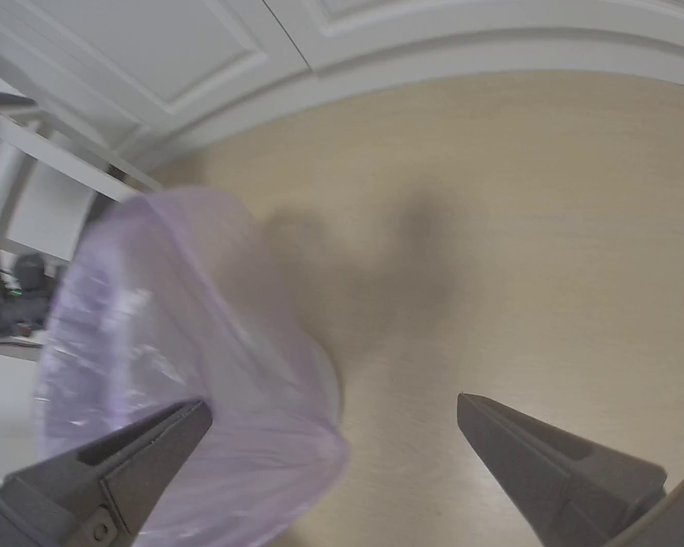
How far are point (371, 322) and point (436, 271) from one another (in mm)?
92

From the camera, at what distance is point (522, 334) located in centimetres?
22.8

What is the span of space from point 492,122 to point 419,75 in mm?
146

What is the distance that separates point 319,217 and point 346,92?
24.7cm

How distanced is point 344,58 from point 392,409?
0.478 m

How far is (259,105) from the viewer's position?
46.0 cm

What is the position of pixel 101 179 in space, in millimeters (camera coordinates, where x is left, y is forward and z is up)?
(335, 273, 131)

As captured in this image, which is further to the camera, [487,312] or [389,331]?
[389,331]

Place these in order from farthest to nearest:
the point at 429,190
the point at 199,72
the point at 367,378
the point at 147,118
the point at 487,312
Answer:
the point at 147,118 > the point at 199,72 > the point at 429,190 > the point at 367,378 > the point at 487,312

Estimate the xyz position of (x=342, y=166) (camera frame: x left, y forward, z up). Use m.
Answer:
(-0.002, 0.383, 0.161)

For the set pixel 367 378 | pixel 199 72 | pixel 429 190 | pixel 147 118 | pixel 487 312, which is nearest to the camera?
pixel 487 312

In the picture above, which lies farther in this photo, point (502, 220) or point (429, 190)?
point (429, 190)

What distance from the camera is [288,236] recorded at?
0.386 metres

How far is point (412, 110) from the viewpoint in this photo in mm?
360

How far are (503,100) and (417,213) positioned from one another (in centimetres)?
22.1

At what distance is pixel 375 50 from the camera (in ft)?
1.041

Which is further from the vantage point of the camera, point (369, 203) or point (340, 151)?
point (340, 151)

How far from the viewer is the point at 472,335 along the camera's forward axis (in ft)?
0.817

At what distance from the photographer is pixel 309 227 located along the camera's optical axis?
37.5 centimetres

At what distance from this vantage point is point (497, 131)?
295mm

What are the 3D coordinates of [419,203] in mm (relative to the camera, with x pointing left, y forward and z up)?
(-96, 314, 85)

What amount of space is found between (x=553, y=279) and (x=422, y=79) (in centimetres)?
35.5

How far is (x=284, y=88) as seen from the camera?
414 millimetres
